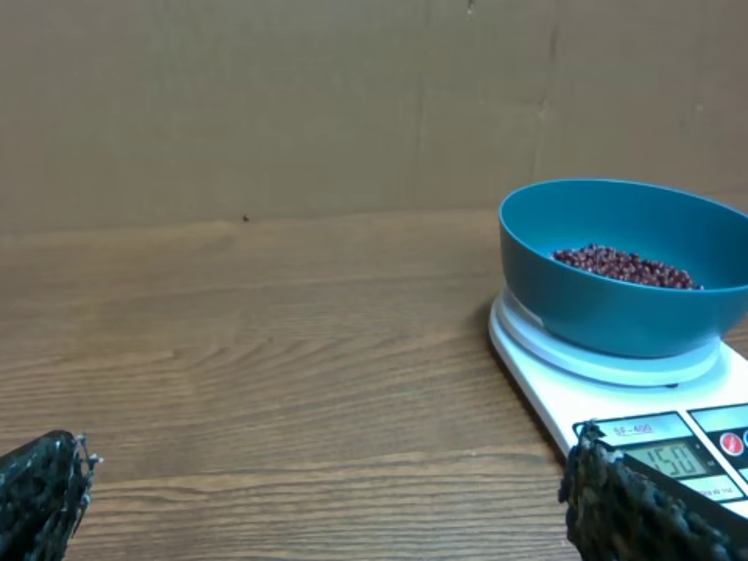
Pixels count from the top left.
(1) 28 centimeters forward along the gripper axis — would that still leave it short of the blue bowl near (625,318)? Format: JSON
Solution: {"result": false}
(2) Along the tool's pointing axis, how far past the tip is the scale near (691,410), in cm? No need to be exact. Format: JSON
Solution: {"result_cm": 16}
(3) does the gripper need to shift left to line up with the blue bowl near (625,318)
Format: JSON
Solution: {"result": false}
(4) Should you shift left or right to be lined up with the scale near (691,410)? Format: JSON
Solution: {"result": "right"}
